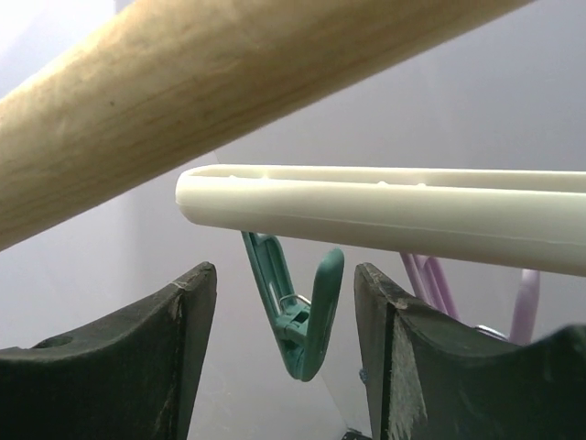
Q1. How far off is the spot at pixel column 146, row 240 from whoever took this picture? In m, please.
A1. 0.581 meters

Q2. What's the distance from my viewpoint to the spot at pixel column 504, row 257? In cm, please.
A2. 7.7 centimeters

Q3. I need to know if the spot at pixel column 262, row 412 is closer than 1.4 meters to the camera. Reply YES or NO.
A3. YES

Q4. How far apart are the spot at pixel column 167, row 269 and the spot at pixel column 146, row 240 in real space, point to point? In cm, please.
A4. 5.3 centimeters

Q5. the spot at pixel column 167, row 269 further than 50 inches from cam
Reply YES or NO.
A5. NO

